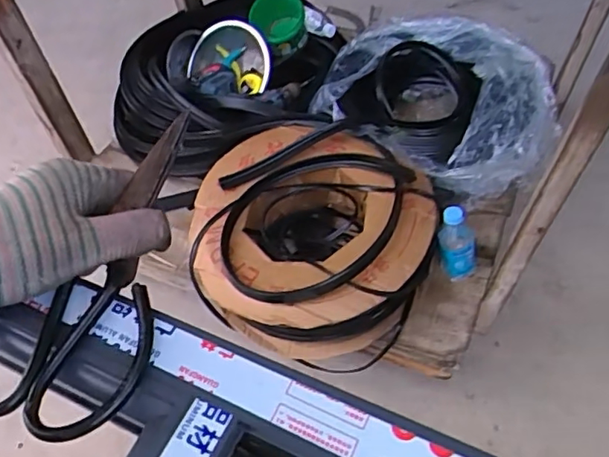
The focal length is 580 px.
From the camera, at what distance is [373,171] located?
106.0 cm

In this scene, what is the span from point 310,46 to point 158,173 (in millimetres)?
1045

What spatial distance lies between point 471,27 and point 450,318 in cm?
64.4

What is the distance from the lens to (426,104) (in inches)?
53.09

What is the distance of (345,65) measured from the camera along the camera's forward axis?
4.210 feet

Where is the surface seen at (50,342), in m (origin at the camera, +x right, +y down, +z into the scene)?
(-0.149, 0.067, 0.341)

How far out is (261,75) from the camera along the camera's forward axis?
136.1cm

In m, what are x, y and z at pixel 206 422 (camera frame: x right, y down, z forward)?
(-0.051, 0.102, 0.305)

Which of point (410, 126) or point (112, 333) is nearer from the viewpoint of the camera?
point (112, 333)

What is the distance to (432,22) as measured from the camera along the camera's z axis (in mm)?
1285

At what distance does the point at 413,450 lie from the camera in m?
0.290

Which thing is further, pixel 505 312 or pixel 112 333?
pixel 505 312

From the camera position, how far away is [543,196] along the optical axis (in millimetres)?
791

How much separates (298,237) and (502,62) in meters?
0.543

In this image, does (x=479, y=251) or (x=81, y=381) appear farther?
(x=479, y=251)

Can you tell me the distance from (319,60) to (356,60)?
3.88 inches

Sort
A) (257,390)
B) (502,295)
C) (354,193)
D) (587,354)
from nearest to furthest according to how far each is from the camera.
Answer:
(257,390) → (502,295) → (354,193) → (587,354)

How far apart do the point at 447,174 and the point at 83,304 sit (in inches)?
31.45

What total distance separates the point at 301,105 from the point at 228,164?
8.40 inches

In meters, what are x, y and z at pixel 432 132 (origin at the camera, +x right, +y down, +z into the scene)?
(0.257, -0.192, 1.164)

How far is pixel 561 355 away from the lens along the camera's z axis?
1201mm

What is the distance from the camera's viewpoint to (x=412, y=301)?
3.382 ft

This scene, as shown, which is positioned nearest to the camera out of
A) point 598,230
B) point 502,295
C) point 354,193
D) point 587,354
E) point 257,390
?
point 257,390
